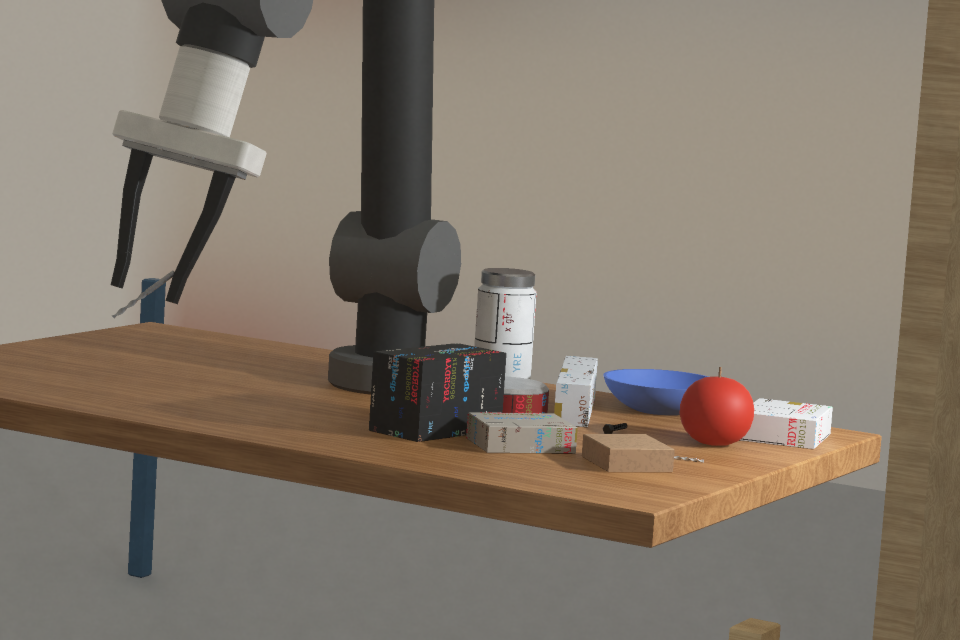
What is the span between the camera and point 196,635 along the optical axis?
5.36m

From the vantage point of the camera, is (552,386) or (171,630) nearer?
(552,386)

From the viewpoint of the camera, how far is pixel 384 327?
277.3 centimetres

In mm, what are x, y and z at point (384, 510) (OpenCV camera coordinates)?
(-238, 475, 6650)

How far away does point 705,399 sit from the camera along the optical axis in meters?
2.57

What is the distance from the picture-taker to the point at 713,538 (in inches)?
258.96

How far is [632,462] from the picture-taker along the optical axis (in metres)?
2.44

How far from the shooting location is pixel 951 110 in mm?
4338

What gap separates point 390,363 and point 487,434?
12.2cm

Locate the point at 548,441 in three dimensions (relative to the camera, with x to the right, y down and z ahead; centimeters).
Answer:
(6.4, 11.4, 249.9)

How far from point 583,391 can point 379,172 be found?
31.8 centimetres

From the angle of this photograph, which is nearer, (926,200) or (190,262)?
(190,262)

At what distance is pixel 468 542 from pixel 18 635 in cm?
140.0

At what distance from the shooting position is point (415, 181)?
2750 millimetres

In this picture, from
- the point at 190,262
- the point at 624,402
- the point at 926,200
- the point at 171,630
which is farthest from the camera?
the point at 171,630

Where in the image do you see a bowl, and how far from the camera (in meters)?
(650, 389), 2.718 meters

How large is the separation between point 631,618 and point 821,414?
3.13 metres

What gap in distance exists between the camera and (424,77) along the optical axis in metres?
2.73
